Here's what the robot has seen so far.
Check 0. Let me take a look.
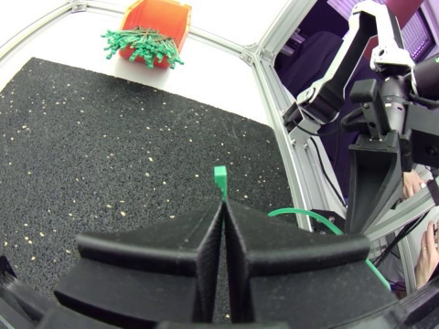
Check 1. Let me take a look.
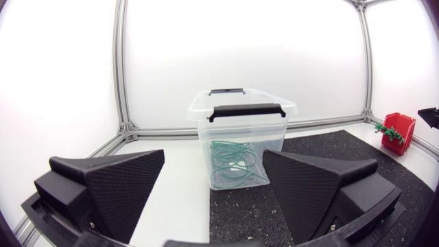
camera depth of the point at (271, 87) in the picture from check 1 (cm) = 61
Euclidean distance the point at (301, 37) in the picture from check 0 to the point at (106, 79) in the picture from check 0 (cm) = 158
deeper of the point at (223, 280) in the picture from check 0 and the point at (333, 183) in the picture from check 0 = point at (333, 183) in the picture from check 0
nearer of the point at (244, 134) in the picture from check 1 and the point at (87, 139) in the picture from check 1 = point at (244, 134) in the picture from check 1
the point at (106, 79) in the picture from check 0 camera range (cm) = 33
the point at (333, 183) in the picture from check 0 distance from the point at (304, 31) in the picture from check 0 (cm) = 152
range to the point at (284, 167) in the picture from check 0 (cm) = 41
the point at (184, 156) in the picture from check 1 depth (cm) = 47
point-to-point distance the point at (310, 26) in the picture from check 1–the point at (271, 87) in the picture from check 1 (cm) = 37
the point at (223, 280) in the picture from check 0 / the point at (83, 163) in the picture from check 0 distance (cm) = 24
